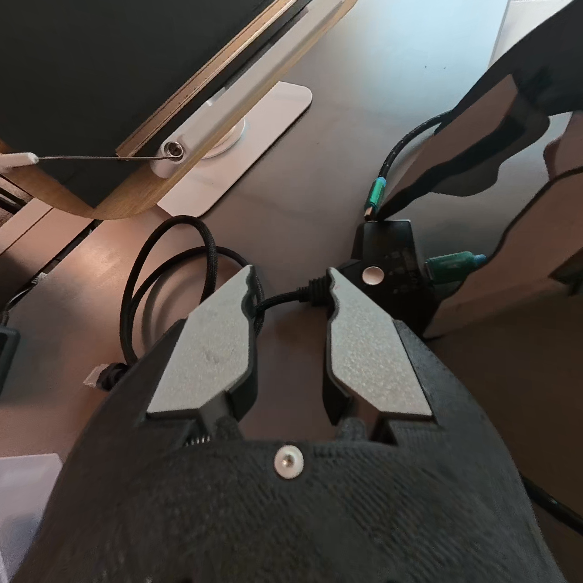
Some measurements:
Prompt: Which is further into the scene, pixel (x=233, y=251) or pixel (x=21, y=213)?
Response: Pixel (x=21, y=213)

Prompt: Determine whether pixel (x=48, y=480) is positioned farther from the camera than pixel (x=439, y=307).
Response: Yes

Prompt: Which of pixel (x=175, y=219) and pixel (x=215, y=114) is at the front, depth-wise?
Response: Pixel (x=215, y=114)

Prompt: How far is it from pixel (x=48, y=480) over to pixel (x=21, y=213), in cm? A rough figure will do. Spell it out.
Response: Forty centimetres

